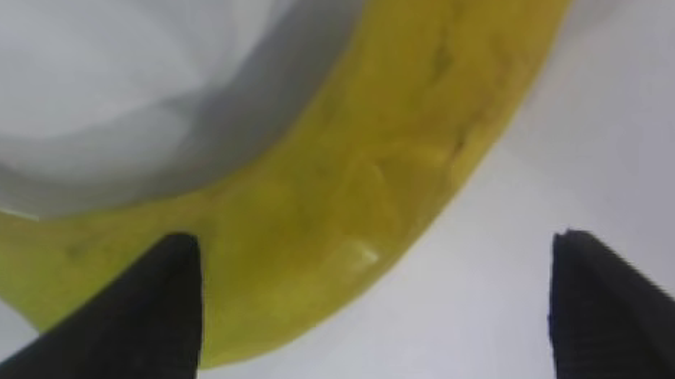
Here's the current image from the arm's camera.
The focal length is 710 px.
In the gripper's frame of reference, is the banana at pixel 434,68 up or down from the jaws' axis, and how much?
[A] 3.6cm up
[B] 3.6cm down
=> [A]
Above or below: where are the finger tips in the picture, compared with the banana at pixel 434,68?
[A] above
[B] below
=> [B]
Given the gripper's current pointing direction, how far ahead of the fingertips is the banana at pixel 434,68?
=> 0.8cm
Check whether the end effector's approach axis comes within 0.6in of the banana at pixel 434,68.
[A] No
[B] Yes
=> [A]
